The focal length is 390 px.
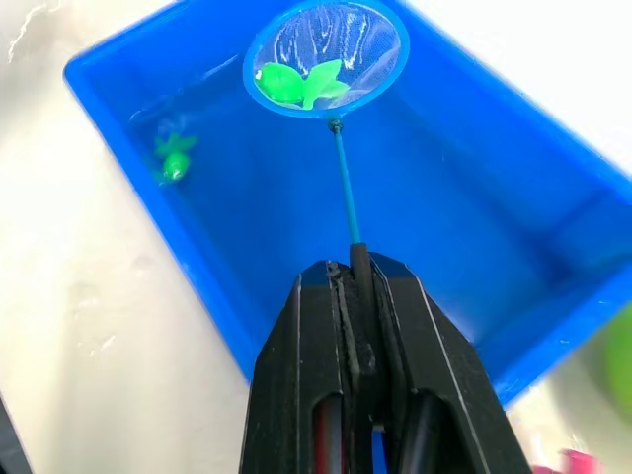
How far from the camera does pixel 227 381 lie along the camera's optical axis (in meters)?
0.207

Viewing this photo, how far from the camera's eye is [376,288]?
0.076 meters

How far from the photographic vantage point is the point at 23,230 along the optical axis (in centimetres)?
25.5

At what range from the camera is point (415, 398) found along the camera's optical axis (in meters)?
0.056

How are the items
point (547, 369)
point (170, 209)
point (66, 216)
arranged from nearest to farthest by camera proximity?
point (547, 369)
point (170, 209)
point (66, 216)

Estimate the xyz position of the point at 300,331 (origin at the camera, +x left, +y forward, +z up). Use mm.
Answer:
(3, 63, -16)

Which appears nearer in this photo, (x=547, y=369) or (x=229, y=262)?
(x=547, y=369)

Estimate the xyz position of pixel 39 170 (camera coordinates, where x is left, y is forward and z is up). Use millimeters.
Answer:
(202, 279, 47)

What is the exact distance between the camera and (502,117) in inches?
7.34

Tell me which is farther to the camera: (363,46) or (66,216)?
(66,216)

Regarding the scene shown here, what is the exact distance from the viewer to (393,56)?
0.165 meters

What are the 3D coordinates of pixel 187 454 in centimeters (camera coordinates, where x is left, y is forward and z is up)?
(6.6, 19.6, -11.3)

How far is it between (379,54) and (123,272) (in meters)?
0.194

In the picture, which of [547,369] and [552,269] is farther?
[552,269]

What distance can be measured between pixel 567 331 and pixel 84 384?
237mm

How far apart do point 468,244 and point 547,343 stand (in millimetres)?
80

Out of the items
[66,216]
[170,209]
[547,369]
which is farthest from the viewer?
[66,216]

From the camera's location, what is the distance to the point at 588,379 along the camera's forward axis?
0.176 m

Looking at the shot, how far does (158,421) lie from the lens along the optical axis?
8.00 inches

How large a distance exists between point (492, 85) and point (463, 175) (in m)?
0.053

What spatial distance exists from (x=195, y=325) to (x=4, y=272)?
0.430 feet

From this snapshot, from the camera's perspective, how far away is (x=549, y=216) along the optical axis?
0.189 m

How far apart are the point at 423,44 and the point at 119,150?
0.171m
